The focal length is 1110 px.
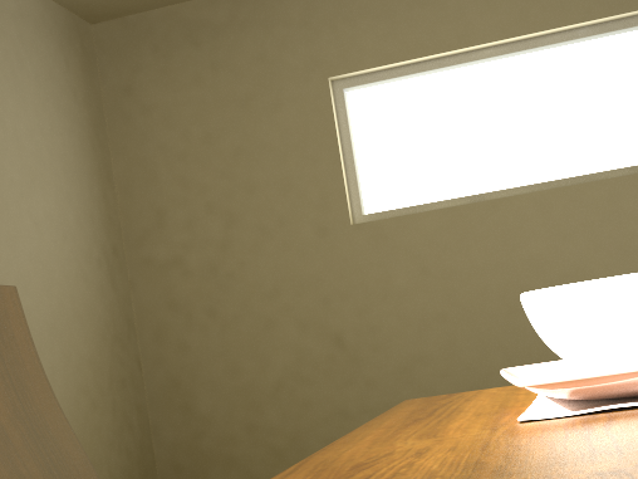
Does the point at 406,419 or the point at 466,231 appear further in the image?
the point at 466,231

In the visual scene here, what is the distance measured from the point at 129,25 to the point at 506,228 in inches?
98.9

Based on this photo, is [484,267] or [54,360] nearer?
[54,360]

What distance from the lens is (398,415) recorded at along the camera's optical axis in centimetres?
127

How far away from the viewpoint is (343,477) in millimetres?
760

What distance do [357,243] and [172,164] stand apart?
1.20 metres

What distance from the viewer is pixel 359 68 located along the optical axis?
6355mm

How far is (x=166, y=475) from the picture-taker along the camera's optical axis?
21.1 feet

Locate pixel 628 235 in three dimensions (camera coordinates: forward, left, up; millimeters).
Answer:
(5999, -1624, 15)

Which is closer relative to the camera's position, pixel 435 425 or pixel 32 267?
pixel 435 425

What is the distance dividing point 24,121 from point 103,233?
0.97 m

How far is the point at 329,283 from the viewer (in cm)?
631

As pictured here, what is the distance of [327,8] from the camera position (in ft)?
21.0

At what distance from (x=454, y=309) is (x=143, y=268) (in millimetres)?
1830

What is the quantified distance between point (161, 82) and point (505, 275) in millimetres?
2293

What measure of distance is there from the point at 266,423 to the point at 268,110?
5.89ft

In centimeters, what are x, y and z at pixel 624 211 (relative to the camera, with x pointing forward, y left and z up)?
(601, -161, 14)

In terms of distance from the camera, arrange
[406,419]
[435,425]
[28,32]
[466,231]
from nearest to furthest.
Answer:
[435,425], [406,419], [28,32], [466,231]

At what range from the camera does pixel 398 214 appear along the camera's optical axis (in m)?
6.35

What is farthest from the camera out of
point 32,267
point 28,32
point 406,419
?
point 28,32

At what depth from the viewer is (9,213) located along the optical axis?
521cm

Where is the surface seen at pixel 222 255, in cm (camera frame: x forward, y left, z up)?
(645, 56, -10)

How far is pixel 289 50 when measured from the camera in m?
6.45
